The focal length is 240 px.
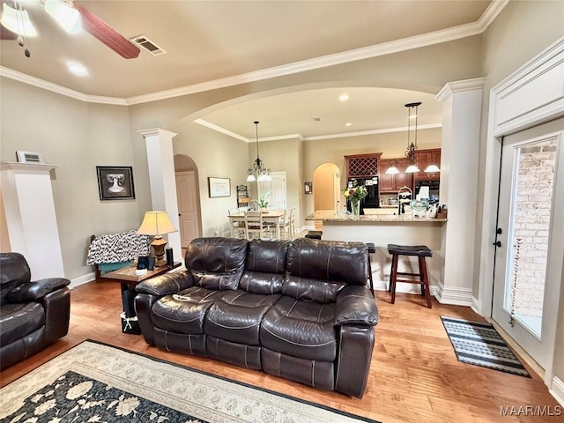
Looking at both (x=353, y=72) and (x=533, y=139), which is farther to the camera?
(x=353, y=72)

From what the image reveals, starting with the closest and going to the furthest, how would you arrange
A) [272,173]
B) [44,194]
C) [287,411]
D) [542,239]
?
1. [287,411]
2. [542,239]
3. [44,194]
4. [272,173]

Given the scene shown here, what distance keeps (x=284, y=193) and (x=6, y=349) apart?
642 centimetres

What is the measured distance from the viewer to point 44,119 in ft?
11.3

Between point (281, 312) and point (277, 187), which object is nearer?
point (281, 312)

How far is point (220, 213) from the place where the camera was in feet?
21.7

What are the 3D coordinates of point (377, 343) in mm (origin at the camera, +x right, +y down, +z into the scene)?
(922, 1271, 2270)

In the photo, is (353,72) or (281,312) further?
(353,72)

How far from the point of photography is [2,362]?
1985mm

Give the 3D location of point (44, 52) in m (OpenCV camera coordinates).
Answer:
(-2.71, -1.81, 2.68)

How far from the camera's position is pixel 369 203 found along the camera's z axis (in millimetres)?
7027

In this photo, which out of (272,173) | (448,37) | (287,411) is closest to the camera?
(287,411)

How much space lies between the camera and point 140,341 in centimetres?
240

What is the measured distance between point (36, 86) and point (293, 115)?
170 inches

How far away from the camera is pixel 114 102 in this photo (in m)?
4.09

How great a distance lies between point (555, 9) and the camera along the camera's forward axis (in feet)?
5.39

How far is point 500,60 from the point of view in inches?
90.3

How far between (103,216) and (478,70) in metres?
5.83

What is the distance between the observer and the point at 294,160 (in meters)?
7.41

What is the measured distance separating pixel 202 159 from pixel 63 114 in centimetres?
260

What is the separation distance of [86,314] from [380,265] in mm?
3991

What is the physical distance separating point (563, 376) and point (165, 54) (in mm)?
4624

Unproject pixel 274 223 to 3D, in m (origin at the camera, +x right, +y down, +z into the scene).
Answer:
(-0.18, 0.29, 5.76)
